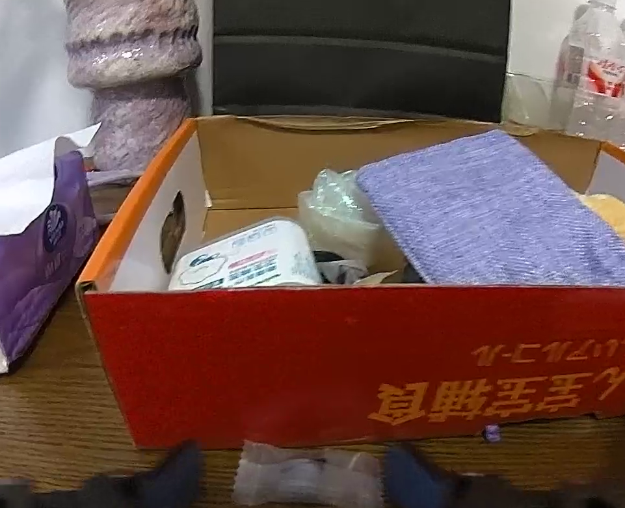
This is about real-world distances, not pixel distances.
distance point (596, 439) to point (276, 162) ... 271mm.
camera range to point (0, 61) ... 506mm.
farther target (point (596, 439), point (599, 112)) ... Point (599, 112).
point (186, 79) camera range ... 470mm.
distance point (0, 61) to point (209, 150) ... 414mm.
